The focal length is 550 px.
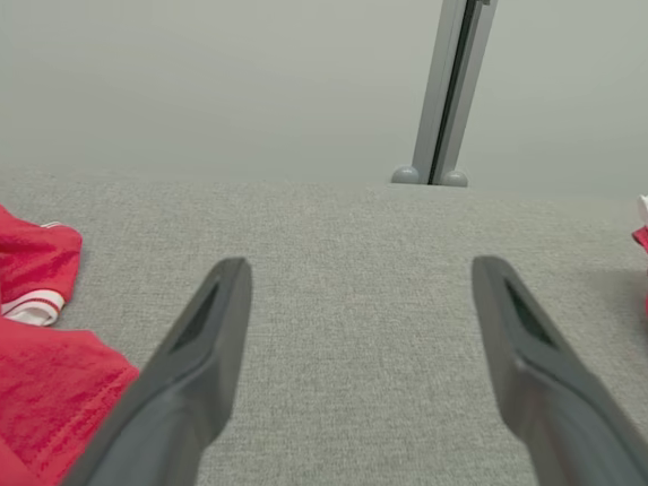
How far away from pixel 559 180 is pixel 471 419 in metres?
0.663

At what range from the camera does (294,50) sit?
69.1cm

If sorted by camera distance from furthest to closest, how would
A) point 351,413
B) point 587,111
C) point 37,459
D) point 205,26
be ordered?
point 587,111 > point 205,26 > point 351,413 > point 37,459

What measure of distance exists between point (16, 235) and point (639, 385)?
0.313 m

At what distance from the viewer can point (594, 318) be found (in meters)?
0.295

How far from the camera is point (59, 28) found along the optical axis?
26.21 inches

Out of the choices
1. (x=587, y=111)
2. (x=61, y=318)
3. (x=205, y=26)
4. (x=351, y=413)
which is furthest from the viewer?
(x=587, y=111)

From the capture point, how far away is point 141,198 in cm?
39.1

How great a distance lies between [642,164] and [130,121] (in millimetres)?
727

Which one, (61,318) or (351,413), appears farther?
(61,318)

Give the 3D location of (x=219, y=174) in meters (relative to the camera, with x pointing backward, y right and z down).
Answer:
(-0.773, -0.141, -0.093)

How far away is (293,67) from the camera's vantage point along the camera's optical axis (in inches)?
27.63

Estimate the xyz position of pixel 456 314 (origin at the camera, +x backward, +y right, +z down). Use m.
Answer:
(-0.289, 0.069, 0.038)

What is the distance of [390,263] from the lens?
0.329 meters

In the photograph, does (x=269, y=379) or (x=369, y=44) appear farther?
(x=369, y=44)

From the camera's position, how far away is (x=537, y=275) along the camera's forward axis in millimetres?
329

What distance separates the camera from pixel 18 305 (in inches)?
10.23

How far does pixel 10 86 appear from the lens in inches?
27.54

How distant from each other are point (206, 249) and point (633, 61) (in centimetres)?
66.1

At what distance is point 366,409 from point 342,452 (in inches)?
0.91

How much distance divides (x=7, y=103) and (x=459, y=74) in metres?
0.572

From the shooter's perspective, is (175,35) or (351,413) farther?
(175,35)

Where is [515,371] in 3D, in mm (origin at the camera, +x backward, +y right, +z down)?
(-79, 28, 19)
